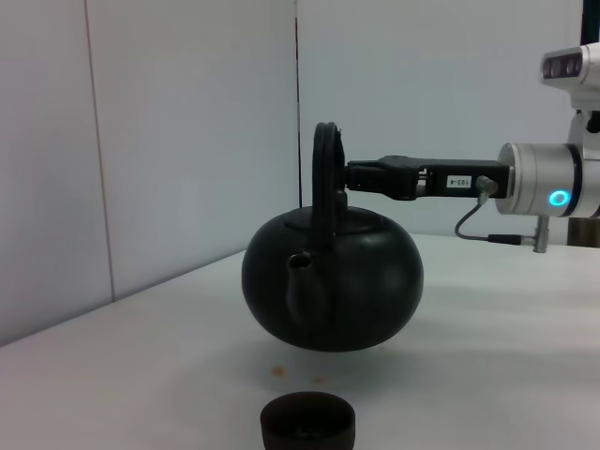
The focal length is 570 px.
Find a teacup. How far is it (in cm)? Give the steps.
Pixel: (307, 425)
Edge pixels: (260, 420), (354, 420)
Size in pixels = 354 − 260 = 94 px
True size ≈ 5.0 cm
Distance from the camera = focal length × true size / size in pixels = 570 × 5.0 / 94 = 30.3 cm
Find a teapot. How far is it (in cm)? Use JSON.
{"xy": [333, 282], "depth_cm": 34.0}
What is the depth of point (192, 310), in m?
0.576
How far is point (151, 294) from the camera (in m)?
0.635
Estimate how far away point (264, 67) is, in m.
0.830
